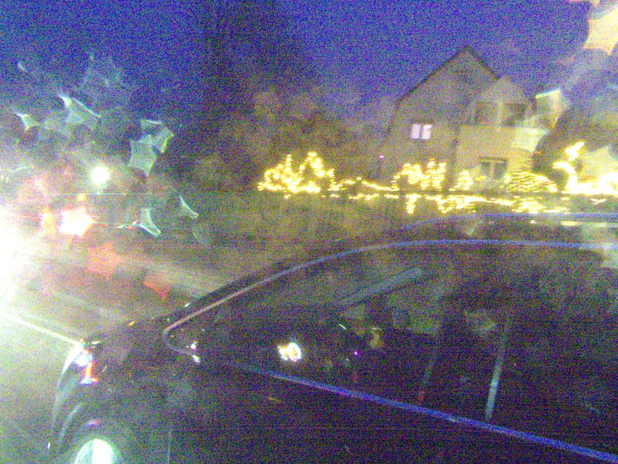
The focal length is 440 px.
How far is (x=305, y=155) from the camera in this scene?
18.6 meters

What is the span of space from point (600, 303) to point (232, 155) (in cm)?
3409

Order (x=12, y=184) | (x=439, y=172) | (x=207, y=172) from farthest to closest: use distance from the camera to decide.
(x=12, y=184) > (x=207, y=172) > (x=439, y=172)

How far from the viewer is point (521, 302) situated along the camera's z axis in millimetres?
1282

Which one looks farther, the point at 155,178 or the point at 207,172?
the point at 207,172

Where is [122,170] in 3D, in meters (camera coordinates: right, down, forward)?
(-21.03, -6.68, 50.49)

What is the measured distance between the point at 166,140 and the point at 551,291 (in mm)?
39552

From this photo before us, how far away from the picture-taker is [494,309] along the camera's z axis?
5.09 feet

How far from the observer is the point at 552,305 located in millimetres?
1291

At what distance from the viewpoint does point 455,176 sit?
864 inches

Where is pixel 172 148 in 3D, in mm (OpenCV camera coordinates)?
(-11881, -6970, 38864)

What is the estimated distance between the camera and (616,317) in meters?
1.19

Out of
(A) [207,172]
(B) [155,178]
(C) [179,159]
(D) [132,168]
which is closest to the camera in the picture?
(B) [155,178]

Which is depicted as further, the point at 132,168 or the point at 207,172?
the point at 132,168

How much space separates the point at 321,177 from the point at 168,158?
81.6 ft

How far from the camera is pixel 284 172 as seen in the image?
1858 centimetres

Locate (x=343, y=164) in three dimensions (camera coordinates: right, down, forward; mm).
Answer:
(1457, -2808, 19128)

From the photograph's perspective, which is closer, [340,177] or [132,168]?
[340,177]

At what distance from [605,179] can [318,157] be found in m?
11.4

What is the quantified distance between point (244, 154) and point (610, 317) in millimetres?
31153

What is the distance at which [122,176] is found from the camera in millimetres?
50510

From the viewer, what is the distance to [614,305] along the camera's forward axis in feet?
4.17

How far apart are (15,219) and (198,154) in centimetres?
2008
